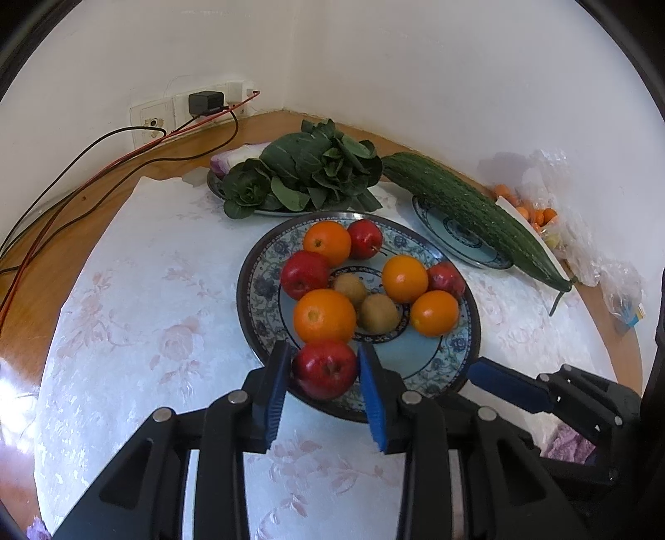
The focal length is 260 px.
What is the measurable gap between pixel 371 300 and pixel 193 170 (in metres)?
0.290

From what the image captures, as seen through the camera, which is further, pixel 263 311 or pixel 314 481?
pixel 263 311

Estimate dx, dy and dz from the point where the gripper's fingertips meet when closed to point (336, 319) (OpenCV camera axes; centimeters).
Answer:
(0.8, -1.6, 0.1)

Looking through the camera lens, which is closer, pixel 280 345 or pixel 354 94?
pixel 280 345

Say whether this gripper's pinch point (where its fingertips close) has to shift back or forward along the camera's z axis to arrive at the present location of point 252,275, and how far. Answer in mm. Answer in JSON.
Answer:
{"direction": "forward", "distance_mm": 35}

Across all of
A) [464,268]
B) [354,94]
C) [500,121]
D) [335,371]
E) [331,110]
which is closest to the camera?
[335,371]

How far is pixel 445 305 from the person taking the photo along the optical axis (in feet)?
0.496

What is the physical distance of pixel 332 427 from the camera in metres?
0.125

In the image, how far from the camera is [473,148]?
40.8 centimetres

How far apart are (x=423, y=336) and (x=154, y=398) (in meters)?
0.180

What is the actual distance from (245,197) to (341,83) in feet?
1.574

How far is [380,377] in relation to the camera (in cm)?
9.0

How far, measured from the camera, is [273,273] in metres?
0.178

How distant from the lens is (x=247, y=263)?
0.543 feet

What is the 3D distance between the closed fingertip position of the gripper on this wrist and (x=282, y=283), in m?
0.051

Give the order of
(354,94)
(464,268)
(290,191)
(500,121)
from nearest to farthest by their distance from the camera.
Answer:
(290,191) → (464,268) → (500,121) → (354,94)

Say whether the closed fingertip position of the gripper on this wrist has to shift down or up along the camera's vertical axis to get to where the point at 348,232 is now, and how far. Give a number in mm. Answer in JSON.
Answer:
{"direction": "up", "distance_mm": 72}

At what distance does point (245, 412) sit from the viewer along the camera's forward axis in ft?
0.239

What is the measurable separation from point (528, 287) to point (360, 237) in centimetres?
23.2

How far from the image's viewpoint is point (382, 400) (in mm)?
78

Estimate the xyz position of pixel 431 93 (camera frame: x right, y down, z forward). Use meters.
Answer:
(0.226, -0.393, 0.380)

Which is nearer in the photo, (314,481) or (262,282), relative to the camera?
(314,481)

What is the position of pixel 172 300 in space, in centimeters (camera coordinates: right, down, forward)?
(-10.6, 1.2, 15.9)

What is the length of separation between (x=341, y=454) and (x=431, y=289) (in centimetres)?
12.7

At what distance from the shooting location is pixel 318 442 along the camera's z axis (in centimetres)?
11.8

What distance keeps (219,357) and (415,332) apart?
0.429ft

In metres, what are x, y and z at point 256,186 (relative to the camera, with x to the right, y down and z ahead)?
(-0.059, -0.087, 0.212)
